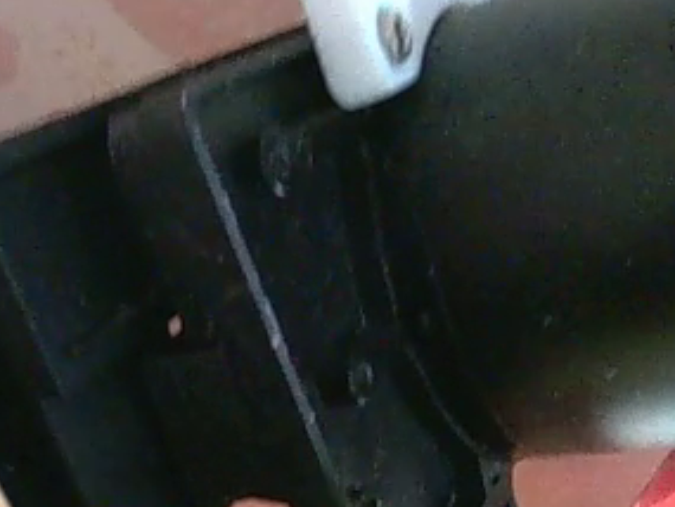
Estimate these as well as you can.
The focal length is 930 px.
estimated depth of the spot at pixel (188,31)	8 inches.
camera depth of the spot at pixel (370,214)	4 inches.
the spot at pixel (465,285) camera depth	4 inches.
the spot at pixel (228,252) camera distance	3 inches.
